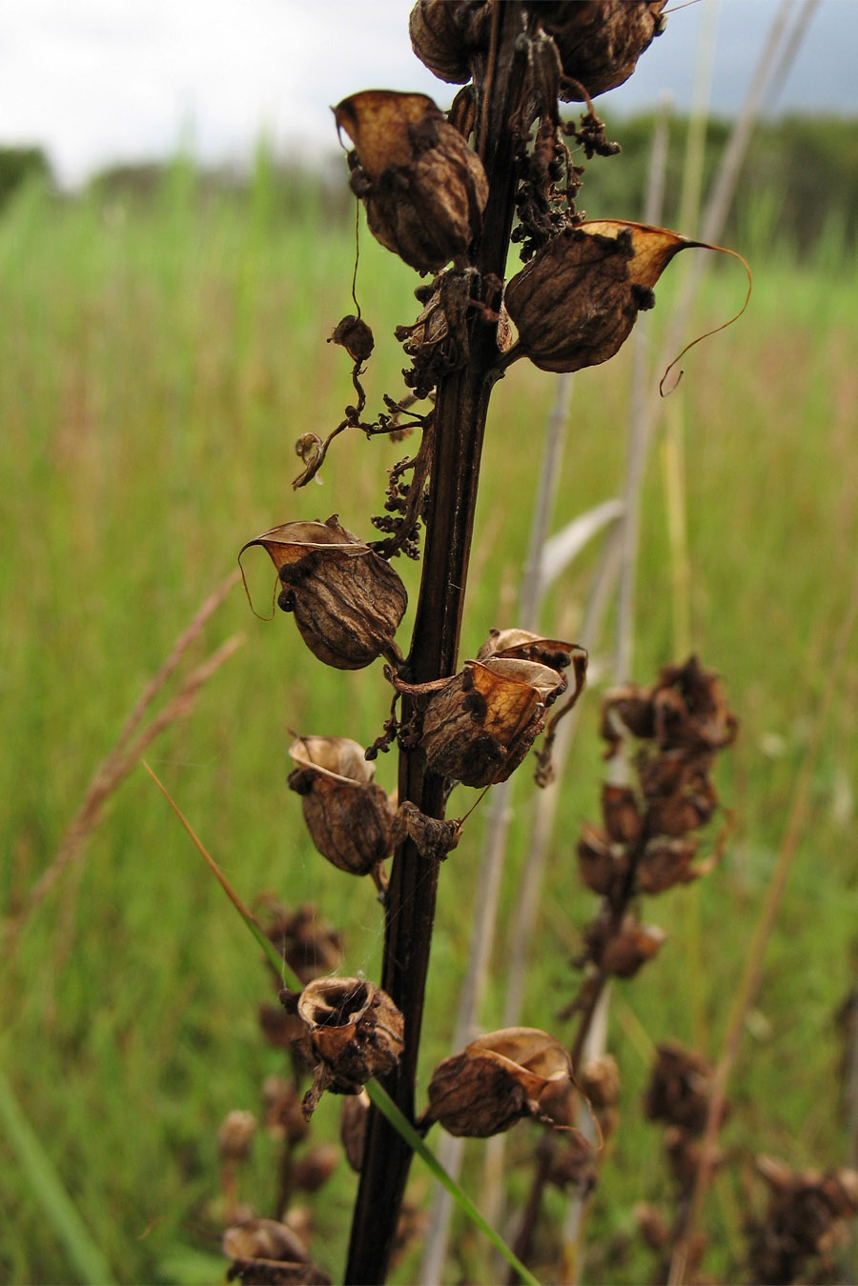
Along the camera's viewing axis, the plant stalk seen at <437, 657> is 114 millimeters out.
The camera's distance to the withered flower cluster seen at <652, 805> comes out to 173 millimeters.
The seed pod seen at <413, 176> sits 99 millimeters from the camera.
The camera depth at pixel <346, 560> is 112 millimeters.
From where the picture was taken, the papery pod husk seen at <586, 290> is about 107 millimeters away.
